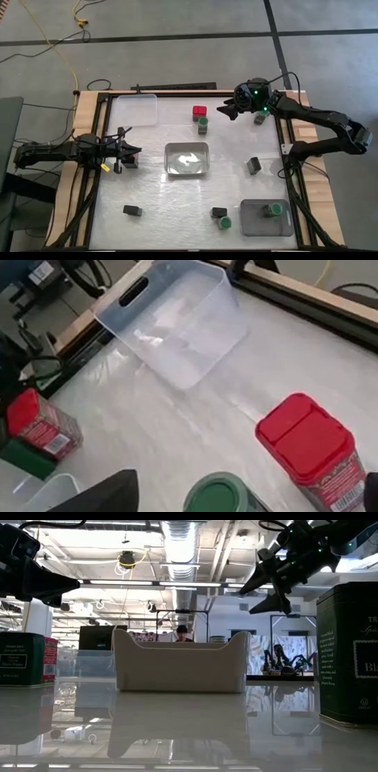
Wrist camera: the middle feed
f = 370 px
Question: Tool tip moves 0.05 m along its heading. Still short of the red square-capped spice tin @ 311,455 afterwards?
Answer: yes

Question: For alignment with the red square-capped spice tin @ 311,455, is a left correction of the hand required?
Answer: no

